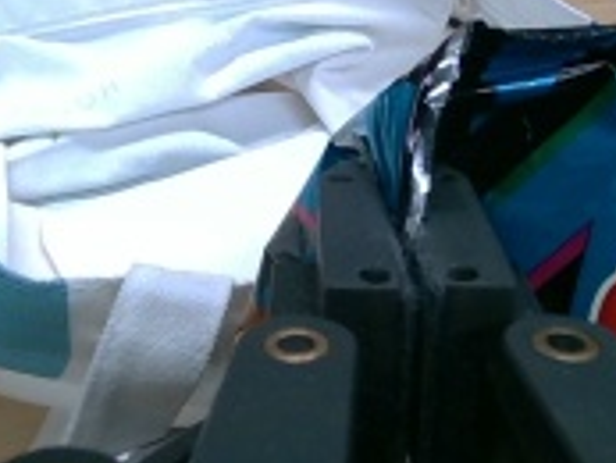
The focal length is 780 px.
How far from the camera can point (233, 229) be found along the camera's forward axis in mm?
327

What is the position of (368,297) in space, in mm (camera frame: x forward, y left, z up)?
(82, -6, -7)

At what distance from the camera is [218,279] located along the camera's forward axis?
0.583 feet

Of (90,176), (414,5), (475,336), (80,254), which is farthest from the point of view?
(414,5)

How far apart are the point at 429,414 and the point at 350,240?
0.021 metres

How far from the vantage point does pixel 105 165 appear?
33.9 cm

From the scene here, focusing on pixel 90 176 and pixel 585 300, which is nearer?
pixel 585 300

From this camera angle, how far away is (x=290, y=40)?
0.370 m

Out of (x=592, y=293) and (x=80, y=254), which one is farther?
(x=80, y=254)

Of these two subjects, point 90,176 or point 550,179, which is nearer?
point 550,179

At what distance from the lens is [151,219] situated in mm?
329

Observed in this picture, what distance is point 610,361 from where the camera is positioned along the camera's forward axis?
70mm

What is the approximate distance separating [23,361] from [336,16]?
0.239 meters

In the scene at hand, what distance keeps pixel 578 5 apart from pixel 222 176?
361 millimetres

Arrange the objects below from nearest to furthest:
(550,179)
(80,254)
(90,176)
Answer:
(550,179) < (80,254) < (90,176)

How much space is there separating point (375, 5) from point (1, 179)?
7.44 inches

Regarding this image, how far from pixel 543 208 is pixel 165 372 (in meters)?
0.091

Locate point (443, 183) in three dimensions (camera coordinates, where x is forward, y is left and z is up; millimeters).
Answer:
(109, -19, 7)

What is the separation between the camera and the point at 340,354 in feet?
0.233

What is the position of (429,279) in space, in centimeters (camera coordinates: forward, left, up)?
(8.5, -1.3, -0.5)

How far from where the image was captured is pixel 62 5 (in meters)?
0.344

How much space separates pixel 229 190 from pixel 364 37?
10.4 centimetres

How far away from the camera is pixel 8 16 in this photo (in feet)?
1.095
